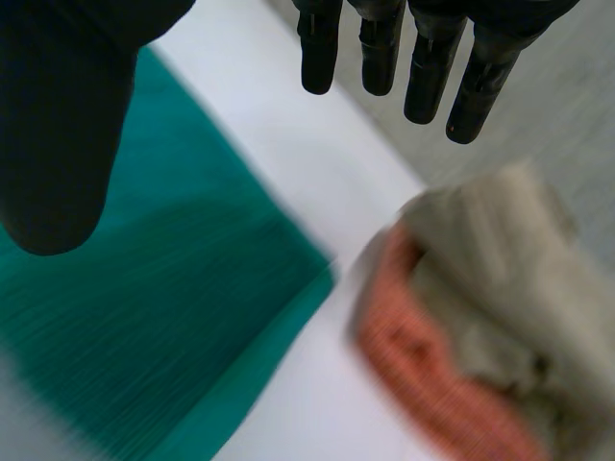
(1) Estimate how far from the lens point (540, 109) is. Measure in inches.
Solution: The depth is 20.8 inches.
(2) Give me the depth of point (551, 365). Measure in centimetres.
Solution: Approximately 19.8 centimetres.
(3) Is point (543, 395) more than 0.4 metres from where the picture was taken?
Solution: No.
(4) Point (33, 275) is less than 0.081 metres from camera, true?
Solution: No.
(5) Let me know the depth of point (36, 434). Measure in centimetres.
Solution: 12.6 centimetres or so.
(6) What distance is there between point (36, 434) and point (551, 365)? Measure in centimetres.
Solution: About 23.2 centimetres, straight-line.
